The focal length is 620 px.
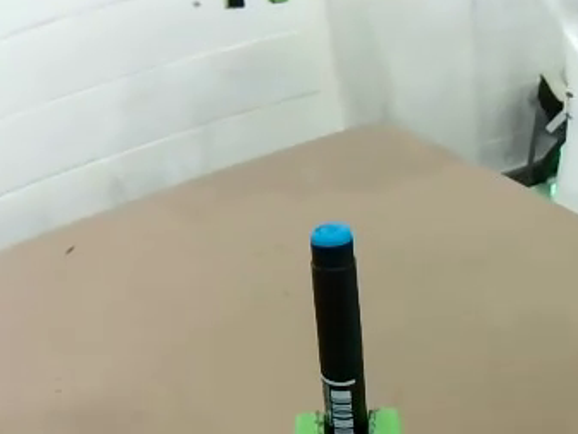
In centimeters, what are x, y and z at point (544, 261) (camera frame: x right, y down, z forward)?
(22.3, 3.6, 51.1)

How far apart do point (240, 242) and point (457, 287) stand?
225mm

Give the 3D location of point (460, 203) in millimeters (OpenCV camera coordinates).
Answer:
(175, -16, 621)

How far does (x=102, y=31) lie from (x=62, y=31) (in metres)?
0.104

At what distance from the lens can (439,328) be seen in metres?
0.457

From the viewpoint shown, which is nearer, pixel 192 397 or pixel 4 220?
pixel 192 397

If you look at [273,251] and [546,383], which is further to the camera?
[273,251]

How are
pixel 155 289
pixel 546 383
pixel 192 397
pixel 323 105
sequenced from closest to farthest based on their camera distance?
pixel 546 383 → pixel 192 397 → pixel 155 289 → pixel 323 105

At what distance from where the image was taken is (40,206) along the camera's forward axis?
1640mm

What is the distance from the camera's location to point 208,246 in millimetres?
621

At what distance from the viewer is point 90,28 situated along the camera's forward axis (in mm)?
1519

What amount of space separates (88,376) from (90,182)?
4.211 ft

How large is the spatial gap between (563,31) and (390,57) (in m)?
1.198

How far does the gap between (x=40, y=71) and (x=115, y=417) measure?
4.303 ft

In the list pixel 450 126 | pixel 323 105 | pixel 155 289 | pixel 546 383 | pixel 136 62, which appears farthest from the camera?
pixel 450 126

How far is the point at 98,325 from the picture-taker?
53.3 cm

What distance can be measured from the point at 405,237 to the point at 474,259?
75mm

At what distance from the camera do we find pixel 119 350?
0.496m

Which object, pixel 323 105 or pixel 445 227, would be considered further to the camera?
pixel 323 105

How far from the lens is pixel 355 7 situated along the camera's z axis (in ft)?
5.779

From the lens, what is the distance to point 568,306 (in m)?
0.453

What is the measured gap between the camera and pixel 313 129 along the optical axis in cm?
187.1

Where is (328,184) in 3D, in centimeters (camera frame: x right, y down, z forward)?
(4.4, -3.7, 70.4)
